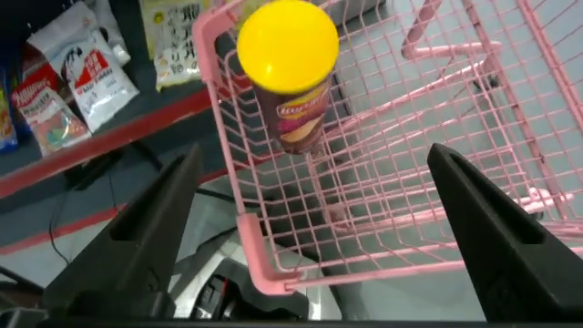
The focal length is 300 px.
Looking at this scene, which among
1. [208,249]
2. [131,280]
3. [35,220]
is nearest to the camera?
[131,280]

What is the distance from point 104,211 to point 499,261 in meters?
1.288

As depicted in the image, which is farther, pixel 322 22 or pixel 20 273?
pixel 20 273

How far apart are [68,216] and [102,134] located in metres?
0.740

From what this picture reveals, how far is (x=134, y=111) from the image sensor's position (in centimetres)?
61.0

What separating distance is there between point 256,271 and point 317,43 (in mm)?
199

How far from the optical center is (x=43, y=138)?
0.642 metres

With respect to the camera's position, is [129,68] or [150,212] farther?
[129,68]

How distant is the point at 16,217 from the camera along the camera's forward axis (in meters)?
1.191

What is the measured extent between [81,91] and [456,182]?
2.343 ft

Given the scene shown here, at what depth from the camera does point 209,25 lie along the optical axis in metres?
0.339

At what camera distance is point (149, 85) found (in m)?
0.604

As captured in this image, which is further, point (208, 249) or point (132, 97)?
point (208, 249)

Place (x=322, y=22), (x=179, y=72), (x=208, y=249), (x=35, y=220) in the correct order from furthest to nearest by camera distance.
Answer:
(x=35, y=220)
(x=208, y=249)
(x=179, y=72)
(x=322, y=22)

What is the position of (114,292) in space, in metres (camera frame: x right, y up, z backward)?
(-0.037, -0.027, -0.063)

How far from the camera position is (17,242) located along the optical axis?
3.913ft

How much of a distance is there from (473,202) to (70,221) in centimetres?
140.6

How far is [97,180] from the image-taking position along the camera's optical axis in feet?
3.655

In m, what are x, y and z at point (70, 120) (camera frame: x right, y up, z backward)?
(-0.464, 0.092, -0.624)

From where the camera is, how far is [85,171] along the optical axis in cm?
109.0

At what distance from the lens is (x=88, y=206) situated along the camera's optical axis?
1125mm

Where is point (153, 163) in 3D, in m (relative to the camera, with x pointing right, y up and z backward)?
(-0.487, 0.004, -1.053)

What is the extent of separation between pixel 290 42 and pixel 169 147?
929 millimetres
